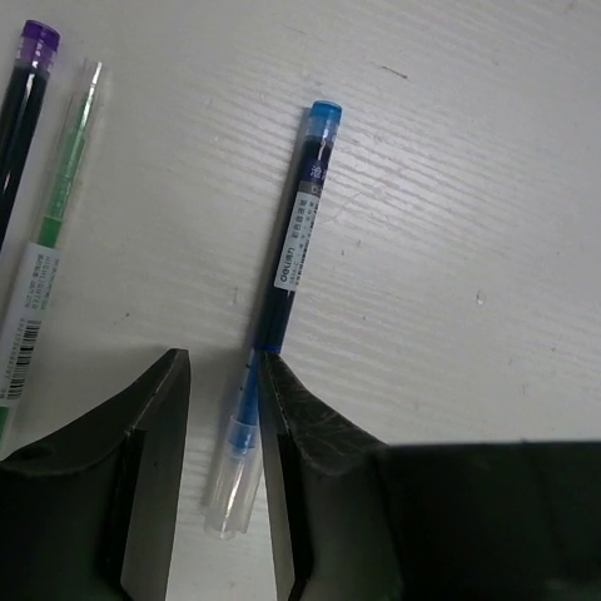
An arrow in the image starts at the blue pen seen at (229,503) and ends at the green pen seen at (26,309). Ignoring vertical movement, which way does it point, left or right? left
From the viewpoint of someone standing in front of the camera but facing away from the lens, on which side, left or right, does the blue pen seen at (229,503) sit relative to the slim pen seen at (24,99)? right
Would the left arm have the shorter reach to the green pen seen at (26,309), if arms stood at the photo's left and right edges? yes
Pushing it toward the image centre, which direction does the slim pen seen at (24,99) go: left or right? right
